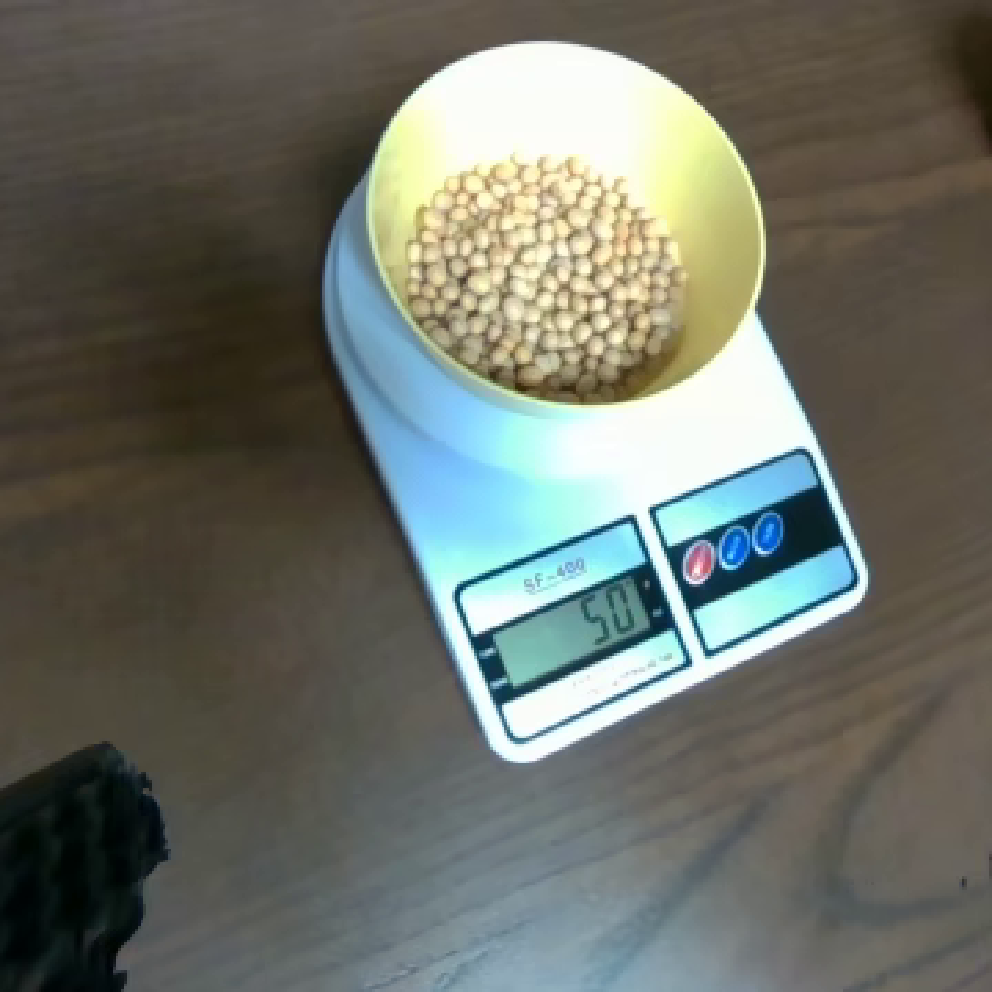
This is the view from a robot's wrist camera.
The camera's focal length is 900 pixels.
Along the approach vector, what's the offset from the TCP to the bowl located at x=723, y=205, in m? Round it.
approximately 0.23 m
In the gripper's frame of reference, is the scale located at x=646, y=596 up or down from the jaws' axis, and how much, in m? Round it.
0.09 m down
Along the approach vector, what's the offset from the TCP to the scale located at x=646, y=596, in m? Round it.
approximately 0.19 m
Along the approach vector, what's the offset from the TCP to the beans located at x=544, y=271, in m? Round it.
approximately 0.22 m
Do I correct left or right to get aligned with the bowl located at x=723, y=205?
right
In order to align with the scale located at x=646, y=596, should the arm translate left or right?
right
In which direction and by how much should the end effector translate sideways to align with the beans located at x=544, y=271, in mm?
13 mm left
